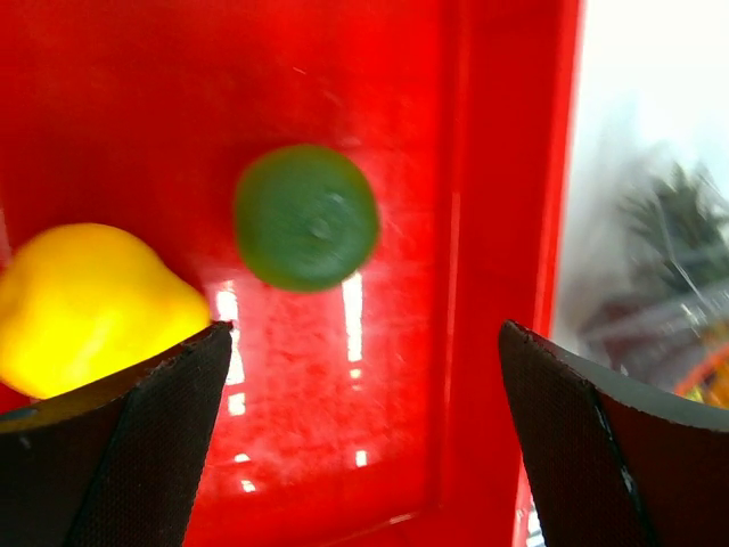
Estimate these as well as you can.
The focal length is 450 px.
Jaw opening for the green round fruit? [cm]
7.0 centimetres.
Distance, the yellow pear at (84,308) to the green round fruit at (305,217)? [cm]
9.7 centimetres.
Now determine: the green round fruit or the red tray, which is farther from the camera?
The red tray.
